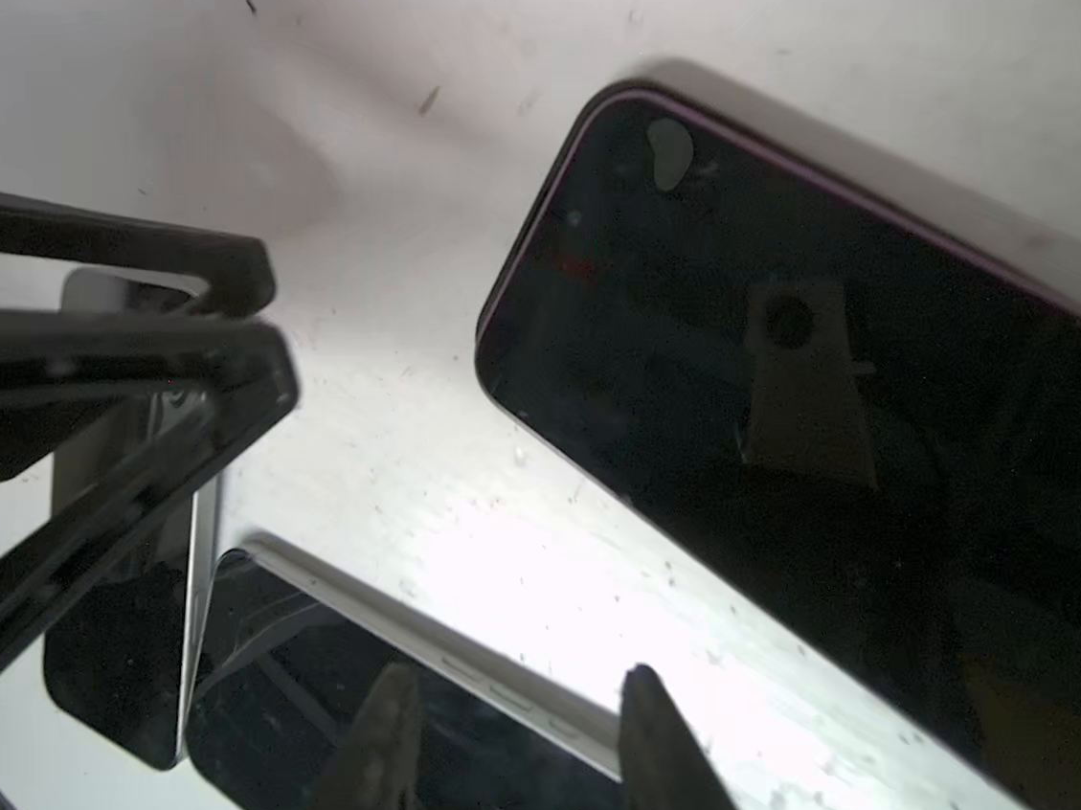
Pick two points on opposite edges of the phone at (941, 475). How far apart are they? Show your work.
Real size ≈ 7.9 cm
Edge pixels: (837, 663), (1045, 289)
Size in pixels = sqrt((1045 - 837)^2 + (663 - 289)^2) = 428 px
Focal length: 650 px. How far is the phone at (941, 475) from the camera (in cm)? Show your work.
Depth = focal length * real size / size in pixels = 650 * 7.9 / 428 = 12.0 cm
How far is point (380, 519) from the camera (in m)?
0.182
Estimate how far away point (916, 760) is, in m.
0.131
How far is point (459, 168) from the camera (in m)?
0.170
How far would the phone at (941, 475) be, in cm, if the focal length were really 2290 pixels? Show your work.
Depth = focal length * real size / size in pixels = 2290 * 7.9 / 428 = 42.3 cm
